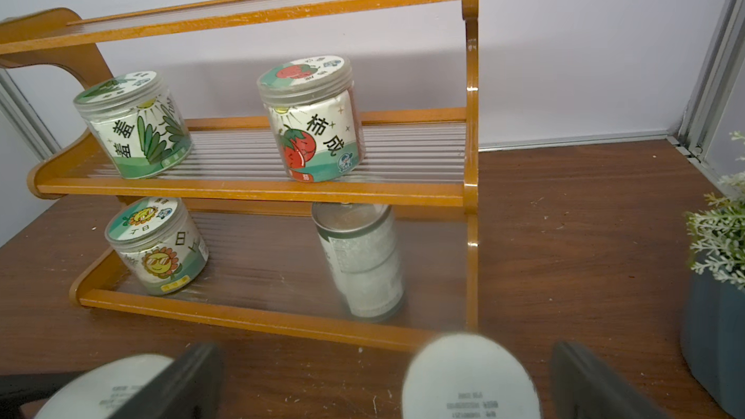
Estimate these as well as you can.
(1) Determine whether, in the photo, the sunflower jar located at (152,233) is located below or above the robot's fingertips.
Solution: above
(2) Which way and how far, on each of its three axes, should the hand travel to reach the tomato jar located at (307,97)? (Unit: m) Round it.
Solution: left by 0.05; up by 0.00; forward by 0.22
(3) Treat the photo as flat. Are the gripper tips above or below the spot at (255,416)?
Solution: above
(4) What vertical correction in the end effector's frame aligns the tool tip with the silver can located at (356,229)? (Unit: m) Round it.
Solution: down by 0.10
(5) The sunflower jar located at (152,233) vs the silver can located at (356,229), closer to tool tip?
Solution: silver can
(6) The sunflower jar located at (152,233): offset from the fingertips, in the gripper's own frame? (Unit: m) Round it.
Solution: left by 0.25; down by 0.16; forward by 0.26
